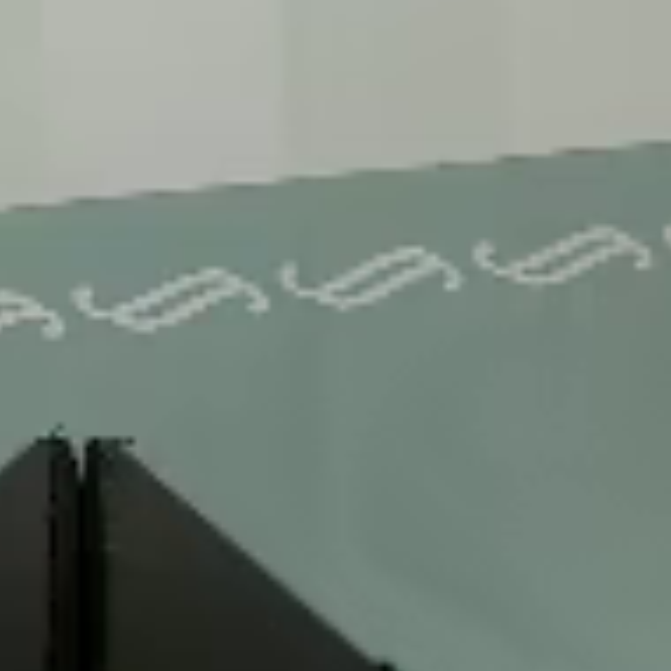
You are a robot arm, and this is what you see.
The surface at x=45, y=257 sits 11 in from the camera.
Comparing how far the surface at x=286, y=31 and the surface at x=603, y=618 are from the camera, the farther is the surface at x=603, y=618.
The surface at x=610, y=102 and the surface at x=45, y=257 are 4 in apart.
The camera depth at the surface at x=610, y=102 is 12 in.
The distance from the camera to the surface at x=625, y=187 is 12 in.
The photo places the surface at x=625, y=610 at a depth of 13 in.
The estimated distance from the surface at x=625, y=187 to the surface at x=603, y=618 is 3 in.
